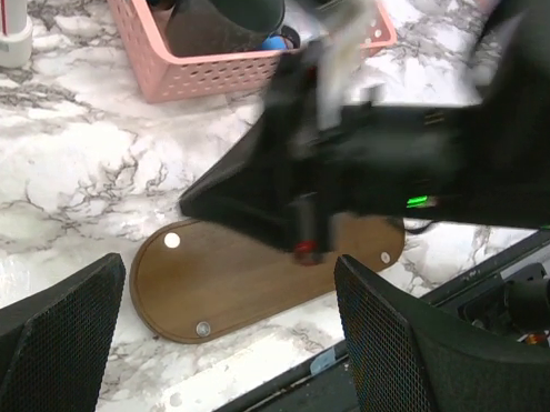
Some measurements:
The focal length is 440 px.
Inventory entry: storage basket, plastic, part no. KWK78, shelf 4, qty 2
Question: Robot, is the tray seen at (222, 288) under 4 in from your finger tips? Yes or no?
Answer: No

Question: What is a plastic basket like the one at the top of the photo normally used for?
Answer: Holding and storing items

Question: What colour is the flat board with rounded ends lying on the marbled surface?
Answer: The flat board is brown.

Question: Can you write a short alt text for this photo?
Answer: A blurry black robotic device hovers over a rounded flat board on a marble-patterned surface, near a basket.

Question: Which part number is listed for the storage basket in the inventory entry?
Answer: KWK78

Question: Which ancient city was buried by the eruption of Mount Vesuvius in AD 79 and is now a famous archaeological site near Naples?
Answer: Pompeii

